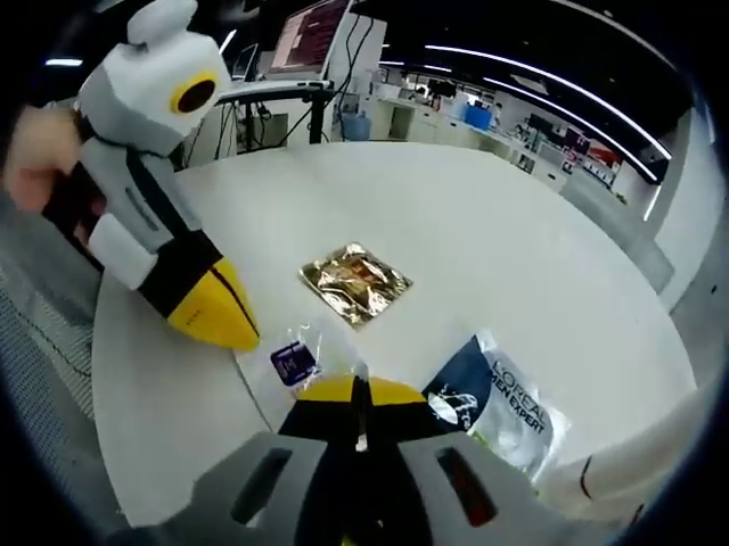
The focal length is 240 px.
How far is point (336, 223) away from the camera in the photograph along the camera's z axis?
9.03 inches

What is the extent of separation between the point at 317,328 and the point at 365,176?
25.6 cm

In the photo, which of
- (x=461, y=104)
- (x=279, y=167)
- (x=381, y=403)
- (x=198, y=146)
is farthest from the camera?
(x=461, y=104)

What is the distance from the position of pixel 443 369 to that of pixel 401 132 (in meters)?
3.759

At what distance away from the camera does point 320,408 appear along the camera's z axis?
7.6 cm

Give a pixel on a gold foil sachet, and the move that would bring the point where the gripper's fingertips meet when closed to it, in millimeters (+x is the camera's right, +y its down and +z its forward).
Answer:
(355, 281), offset (-16, -49, 50)

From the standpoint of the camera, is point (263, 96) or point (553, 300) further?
point (263, 96)

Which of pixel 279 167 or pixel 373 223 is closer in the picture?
pixel 373 223

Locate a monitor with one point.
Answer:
(308,34)

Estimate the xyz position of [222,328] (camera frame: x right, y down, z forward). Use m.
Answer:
(-0.065, 0.026, 0.096)

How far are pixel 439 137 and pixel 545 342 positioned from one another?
2683 millimetres

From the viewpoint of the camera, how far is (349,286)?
0.569ft

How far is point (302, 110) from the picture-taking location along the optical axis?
148.3 centimetres

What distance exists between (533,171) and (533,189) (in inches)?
60.70

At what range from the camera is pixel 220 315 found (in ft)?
0.306

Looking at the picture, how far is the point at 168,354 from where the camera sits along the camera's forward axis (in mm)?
107

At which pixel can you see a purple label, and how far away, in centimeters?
[296,362], 12.5 centimeters

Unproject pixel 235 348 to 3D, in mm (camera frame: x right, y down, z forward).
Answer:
(-75, 45, 123)

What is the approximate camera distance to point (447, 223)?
0.868 ft

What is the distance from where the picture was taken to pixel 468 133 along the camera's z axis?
1977 millimetres
